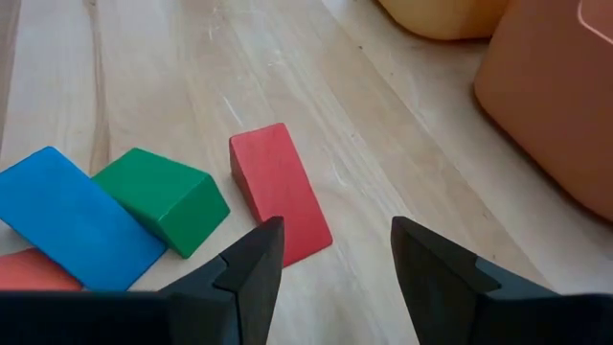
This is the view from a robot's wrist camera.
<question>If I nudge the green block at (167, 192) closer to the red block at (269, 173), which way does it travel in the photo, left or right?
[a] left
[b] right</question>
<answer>b</answer>
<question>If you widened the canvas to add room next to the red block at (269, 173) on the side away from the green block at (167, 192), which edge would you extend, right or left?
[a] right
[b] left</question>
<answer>a</answer>
